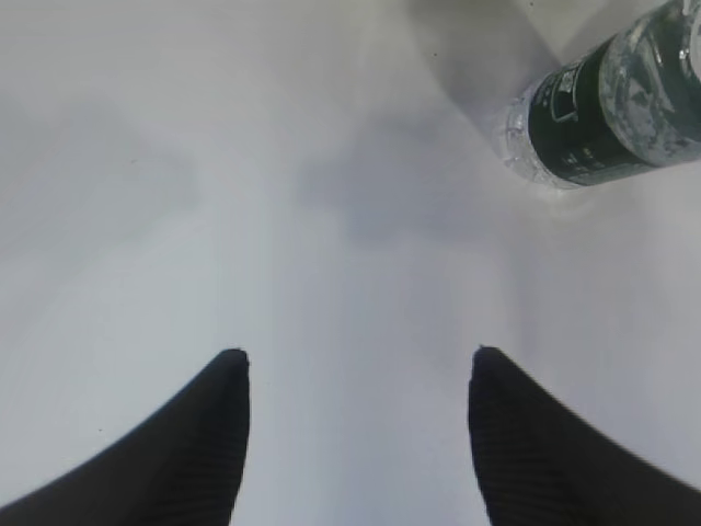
Is the bottle sitting left or right of the fingertips?
right
Which direction, up or down in its own view, must the hand go to point right at the bottle?
up
How far forward is the bottle, measured from the fingertips along where the gripper points? I need it in meters. Round it. Leave out the unit.
0.09
